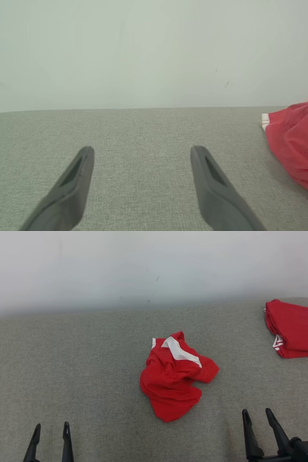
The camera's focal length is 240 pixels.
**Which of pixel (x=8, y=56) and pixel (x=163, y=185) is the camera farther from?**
Pixel (x=8, y=56)

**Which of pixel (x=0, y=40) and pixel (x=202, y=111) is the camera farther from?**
Pixel (x=0, y=40)

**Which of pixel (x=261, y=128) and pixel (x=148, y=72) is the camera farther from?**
Pixel (x=148, y=72)

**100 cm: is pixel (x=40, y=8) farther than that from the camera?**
No

